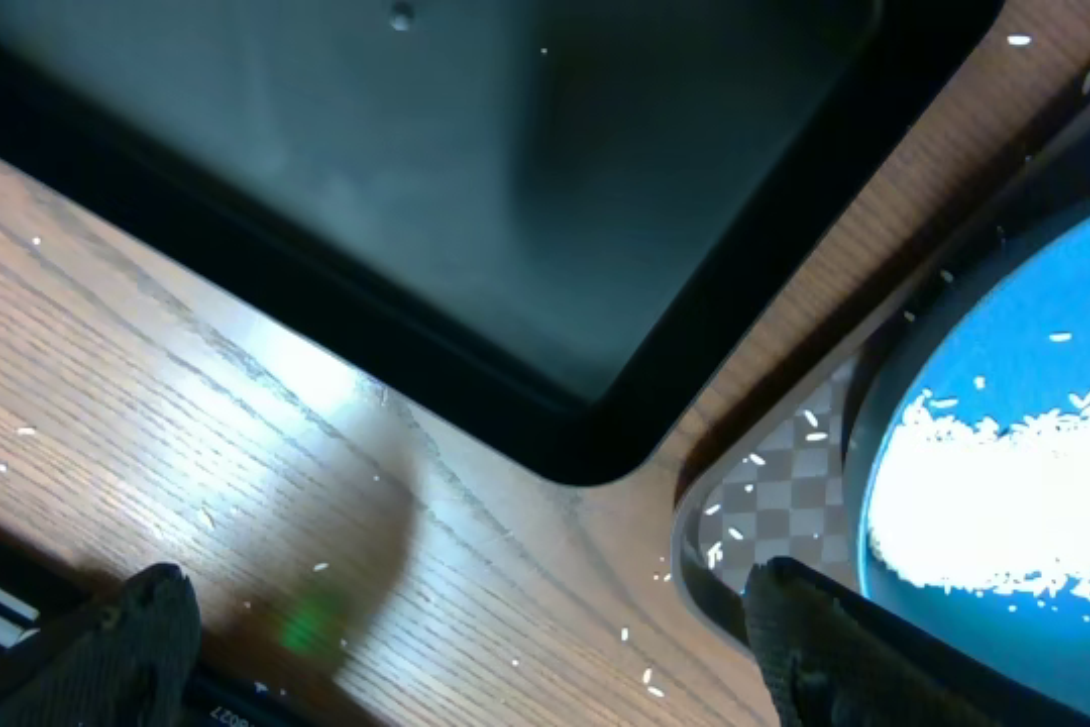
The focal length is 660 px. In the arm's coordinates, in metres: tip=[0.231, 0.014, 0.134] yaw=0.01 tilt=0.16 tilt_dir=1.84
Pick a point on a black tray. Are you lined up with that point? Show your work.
Black tray: pixel (515, 190)
Spot straight below the gripper: (479, 340)
Error right in the picture ≈ 0.012 m
Error up in the picture ≈ 0.051 m
Picture right, in the arm's axes = (cos(yaw), sin(yaw)) = (cos(0.01), sin(0.01)) = (1.000, 0.010)
Picture up, in the arm's axes = (-sin(yaw), cos(yaw)) = (-0.010, 1.000)
Move = error right · picture right + error up · picture up = 0.012 · (1.000, 0.010) + 0.051 · (-0.010, 1.000) = (0.011, 0.051) m
Goal = tip + move = (0.231, 0.014) + (0.011, 0.051) = (0.242, 0.065) m
Distance to move = √(0.011² + 0.051²) = 0.052 m
Lined up (within 0.02 m)? 0.052 ≥ 0.02, so no
